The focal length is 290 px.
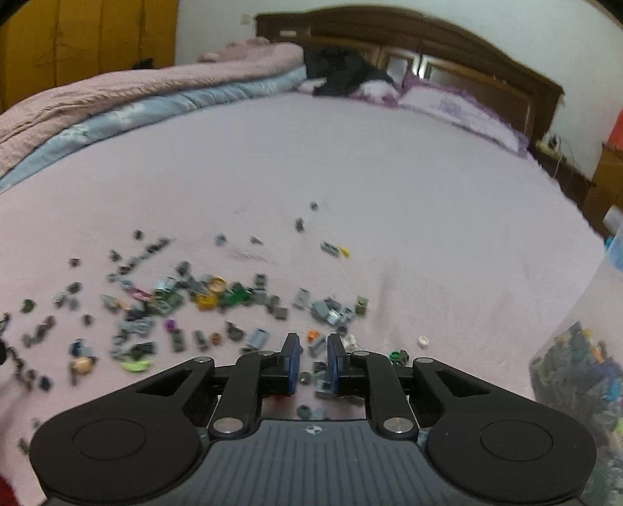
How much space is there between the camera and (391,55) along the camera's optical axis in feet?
4.499

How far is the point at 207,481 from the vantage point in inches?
1.53

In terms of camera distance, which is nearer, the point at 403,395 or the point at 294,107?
the point at 403,395

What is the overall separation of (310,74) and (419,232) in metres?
1.411

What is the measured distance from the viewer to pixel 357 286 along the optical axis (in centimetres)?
22.2

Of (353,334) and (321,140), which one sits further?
(321,140)

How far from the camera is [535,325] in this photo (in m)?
0.212

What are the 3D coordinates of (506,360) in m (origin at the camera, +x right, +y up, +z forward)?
(0.148, -0.069, 0.181)

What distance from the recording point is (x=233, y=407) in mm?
65

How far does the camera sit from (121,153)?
42.1cm

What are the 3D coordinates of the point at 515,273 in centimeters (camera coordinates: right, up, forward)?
(22.5, -0.2, 27.0)

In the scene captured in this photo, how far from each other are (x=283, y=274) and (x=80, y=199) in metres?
0.310

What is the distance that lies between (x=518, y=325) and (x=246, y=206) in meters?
0.292

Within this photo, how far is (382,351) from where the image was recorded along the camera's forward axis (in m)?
0.179

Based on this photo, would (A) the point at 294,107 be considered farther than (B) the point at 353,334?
Yes

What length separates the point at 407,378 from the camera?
0.287 feet

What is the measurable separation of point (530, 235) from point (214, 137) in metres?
0.579
